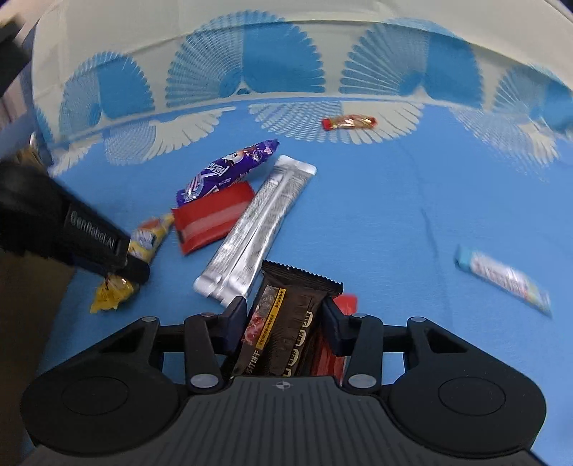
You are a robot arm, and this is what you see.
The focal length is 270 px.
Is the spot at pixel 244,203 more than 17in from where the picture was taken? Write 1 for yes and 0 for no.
0
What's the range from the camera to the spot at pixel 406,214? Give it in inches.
Roughly 8.6in
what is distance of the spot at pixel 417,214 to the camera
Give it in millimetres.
Roughly 216mm
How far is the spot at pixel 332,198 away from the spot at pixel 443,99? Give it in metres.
Roughly 0.334m
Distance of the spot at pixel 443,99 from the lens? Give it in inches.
Roughly 14.1in
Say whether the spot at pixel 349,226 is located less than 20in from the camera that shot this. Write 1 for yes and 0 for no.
1
